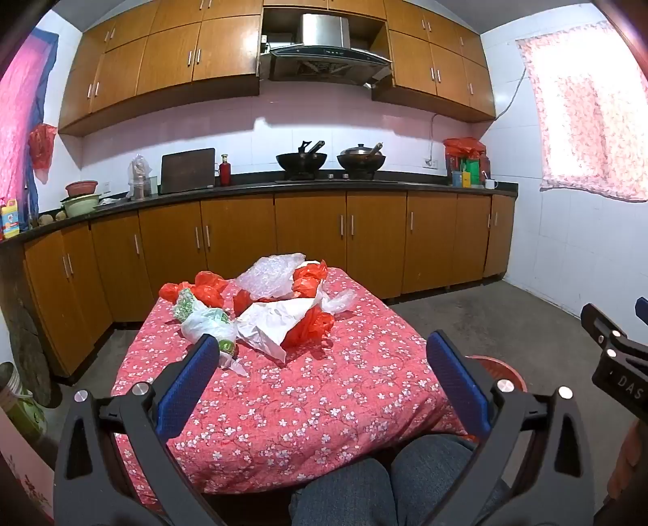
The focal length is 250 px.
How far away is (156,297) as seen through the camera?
1185mm

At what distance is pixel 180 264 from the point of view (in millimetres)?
1171

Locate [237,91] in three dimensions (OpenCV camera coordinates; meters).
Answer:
(-0.596, -1.196, 1.358)

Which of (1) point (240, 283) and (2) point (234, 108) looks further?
(2) point (234, 108)

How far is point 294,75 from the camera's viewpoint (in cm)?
141.2

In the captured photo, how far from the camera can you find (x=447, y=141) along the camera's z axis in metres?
1.873

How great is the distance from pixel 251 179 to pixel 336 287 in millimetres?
1314

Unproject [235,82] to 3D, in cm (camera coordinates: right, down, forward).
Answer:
(-56.0, -114.4, 119.8)

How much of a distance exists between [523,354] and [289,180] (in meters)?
1.616

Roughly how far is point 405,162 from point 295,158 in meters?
1.043

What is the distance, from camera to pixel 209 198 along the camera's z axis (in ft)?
3.685

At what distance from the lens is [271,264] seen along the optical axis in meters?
0.476

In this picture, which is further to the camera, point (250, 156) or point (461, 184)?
point (461, 184)

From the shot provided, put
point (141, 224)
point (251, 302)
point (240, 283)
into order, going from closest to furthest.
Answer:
point (251, 302)
point (240, 283)
point (141, 224)

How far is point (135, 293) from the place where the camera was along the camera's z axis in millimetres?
1141

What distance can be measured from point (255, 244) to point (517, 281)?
210.4 cm

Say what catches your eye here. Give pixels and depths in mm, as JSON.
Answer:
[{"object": "green-printed white bag", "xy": [206, 323], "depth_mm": 338}, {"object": "bench", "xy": [324, 404], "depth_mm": 282}, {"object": "trash", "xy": [263, 311], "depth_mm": 409}]

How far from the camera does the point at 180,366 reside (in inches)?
3.26
